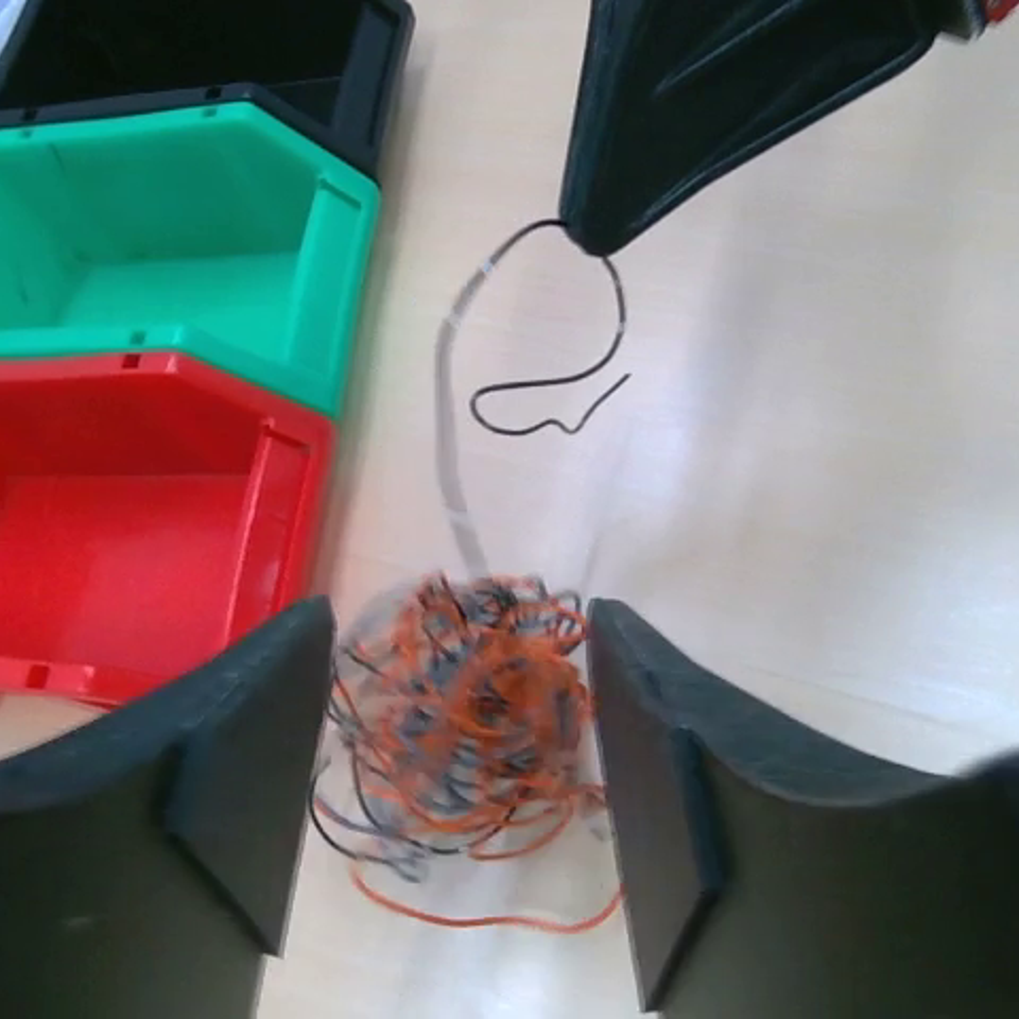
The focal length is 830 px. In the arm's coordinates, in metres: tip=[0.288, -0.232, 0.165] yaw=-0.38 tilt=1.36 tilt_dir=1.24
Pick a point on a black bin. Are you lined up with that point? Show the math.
Black bin: pixel (317, 62)
Going straight down, the gripper lands at: (563, 751)
Error right in the picture ≈ -0.113 m
Error up in the picture ≈ 0.365 m
Picture right, in the arm's axes = (cos(yaw), sin(yaw)) = (cos(-0.38), sin(-0.38)) = (0.929, -0.371)
Picture up, in the arm's axes = (-sin(yaw), cos(yaw)) = (0.371, 0.929)
Move = error right × picture right + error up × picture up = -0.113 × (0.929, -0.371) + 0.365 × (0.371, 0.929) = (0.030, 0.381) m
Target = tip + move = (0.288, -0.232) + (0.030, 0.381) = (0.318, 0.149) m
Distance to move = √(0.030² + 0.381²) = 0.382 m
Lined up (within 0.02 m)? 0.382 ≥ 0.02, so no
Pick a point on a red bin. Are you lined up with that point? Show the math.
Red bin: pixel (66, 529)
Going straight down, the gripper lands at: (563, 751)
Error right in the picture ≈ -0.214 m
Error up in the picture ≈ 0.106 m
Picture right, in the arm's axes = (cos(yaw), sin(yaw)) = (cos(-0.38), sin(-0.38)) = (0.929, -0.371)
Picture up, in the arm's axes = (-sin(yaw), cos(yaw)) = (0.371, 0.929)
Move = error right × picture right + error up × picture up = -0.214 × (0.929, -0.371) + 0.106 × (0.371, 0.929) = (-0.159, 0.178) m
Target = tip + move = (0.288, -0.232) + (-0.159, 0.178) = (0.129, -0.054) m
Distance to move = √((-0.159)² + 0.178²) = 0.239 m
Lined up (within 0.02 m)? 0.239 ≥ 0.02, so no
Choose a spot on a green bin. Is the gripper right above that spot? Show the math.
Green bin: pixel (202, 234)
Going straight down, the gripper lands at: (563, 751)
Error right in the picture ≈ -0.161 m
Error up in the picture ≈ 0.248 m
Picture right, in the arm's axes = (cos(yaw), sin(yaw)) = (cos(-0.38), sin(-0.38)) = (0.929, -0.371)
Picture up, in the arm's axes = (-sin(yaw), cos(yaw)) = (0.371, 0.929)
Move = error right × picture right + error up × picture up = -0.161 × (0.929, -0.371) + 0.248 × (0.371, 0.929) = (-0.058, 0.290) m
Target = tip + move = (0.288, -0.232) + (-0.058, 0.290) = (0.230, 0.058) m
Distance to move = √((-0.058)² + 0.290²) = 0.296 m
Lined up (within 0.02 m)? 0.296 ≥ 0.02, so no
